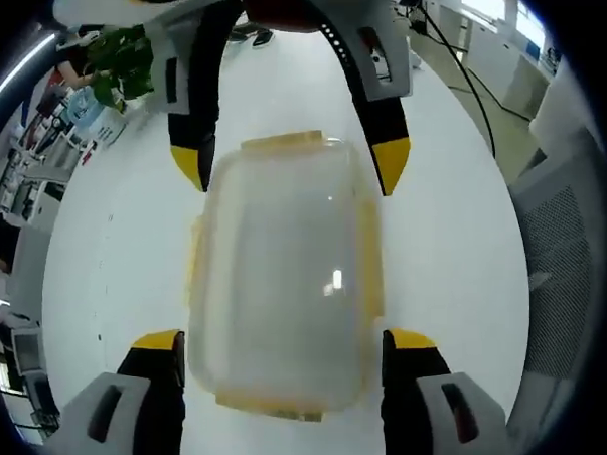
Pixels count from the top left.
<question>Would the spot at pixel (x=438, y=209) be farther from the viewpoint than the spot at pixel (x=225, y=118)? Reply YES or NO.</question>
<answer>NO</answer>
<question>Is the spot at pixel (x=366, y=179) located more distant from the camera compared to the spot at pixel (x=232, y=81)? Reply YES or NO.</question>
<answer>NO</answer>
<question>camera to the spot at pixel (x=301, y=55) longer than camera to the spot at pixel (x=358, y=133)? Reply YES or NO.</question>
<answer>YES</answer>
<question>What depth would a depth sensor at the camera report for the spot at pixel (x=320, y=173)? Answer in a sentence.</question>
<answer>The spot at pixel (x=320, y=173) has a depth from the camera of 21.3 cm.</answer>
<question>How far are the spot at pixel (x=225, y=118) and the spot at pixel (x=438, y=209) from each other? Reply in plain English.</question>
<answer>Straight-line distance, the spot at pixel (x=225, y=118) to the spot at pixel (x=438, y=209): 30.7 cm.</answer>
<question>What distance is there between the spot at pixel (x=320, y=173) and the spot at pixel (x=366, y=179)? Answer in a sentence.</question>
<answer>In the real scene, the spot at pixel (x=320, y=173) and the spot at pixel (x=366, y=179) are separated by 4.7 cm, point to point.</answer>
